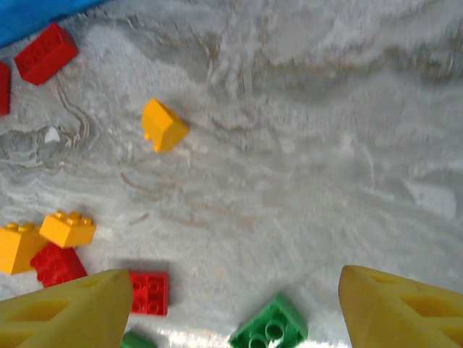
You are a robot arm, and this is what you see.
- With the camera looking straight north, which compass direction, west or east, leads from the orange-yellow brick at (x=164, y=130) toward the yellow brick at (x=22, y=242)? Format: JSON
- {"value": "west"}
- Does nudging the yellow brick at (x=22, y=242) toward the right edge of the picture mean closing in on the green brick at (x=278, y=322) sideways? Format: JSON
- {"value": "yes"}
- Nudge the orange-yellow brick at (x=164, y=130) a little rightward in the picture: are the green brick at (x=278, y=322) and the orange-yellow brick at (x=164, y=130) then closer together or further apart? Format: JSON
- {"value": "closer together"}
